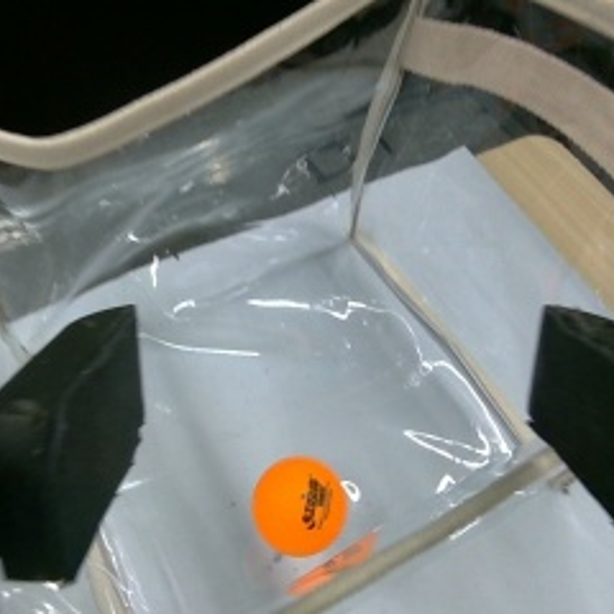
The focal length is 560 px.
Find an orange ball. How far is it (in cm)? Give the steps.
Pixel: (300, 502)
Edges: (300, 456), (300, 556)
Size in the image = 556 - 456 = 100 px
Real size ≈ 5.2 cm
Distance = focal length * real size / size in the image = 560 * 5.2 / 100 = 29.1 cm
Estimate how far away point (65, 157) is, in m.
0.160
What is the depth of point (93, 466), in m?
0.076
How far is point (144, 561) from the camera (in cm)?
28.8
